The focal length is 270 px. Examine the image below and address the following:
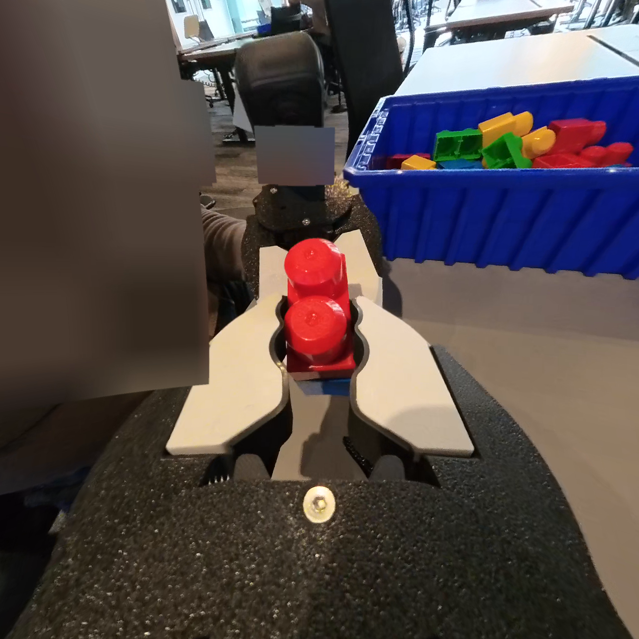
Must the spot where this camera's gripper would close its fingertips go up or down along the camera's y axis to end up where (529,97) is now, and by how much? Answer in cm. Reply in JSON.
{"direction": "up", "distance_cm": 28.5}

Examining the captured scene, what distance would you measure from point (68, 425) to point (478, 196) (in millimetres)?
401

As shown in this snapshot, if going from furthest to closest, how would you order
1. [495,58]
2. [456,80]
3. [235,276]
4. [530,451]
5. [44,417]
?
1. [495,58]
2. [456,80]
3. [235,276]
4. [44,417]
5. [530,451]

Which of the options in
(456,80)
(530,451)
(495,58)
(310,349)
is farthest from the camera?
(495,58)

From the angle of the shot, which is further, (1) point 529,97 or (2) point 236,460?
(1) point 529,97

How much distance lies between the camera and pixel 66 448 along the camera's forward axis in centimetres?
23.2

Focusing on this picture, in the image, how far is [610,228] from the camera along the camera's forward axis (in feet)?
0.752

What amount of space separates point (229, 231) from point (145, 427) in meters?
0.297

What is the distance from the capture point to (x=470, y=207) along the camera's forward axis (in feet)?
0.805

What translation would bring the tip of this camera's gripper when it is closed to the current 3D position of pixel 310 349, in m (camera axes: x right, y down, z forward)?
(-0.003, 0.022, -0.037)

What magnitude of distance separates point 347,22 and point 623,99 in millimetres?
923

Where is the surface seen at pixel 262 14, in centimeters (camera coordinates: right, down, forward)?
(-72.8, -391.0, 344.1)

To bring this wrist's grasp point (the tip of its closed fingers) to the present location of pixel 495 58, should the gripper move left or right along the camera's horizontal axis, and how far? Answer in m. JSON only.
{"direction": "right", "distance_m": 0.614}

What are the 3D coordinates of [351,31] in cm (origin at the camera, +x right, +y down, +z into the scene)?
(10.6, -95.8, 89.0)

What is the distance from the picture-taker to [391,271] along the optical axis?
30.3 centimetres

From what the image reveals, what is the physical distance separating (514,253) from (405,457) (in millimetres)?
293

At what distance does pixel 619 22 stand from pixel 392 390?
25.414 ft

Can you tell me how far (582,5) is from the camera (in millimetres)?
4572

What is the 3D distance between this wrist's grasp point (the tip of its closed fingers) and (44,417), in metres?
0.238

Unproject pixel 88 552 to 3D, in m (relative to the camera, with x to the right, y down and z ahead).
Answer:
(-0.039, 0.040, 0.046)

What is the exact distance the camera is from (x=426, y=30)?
2.190 m

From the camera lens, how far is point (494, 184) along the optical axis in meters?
0.218

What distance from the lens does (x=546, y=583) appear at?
0.040 metres

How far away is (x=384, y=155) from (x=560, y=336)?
329 millimetres

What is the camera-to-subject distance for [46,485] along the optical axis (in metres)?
0.287

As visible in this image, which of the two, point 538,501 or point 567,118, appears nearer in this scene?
point 538,501
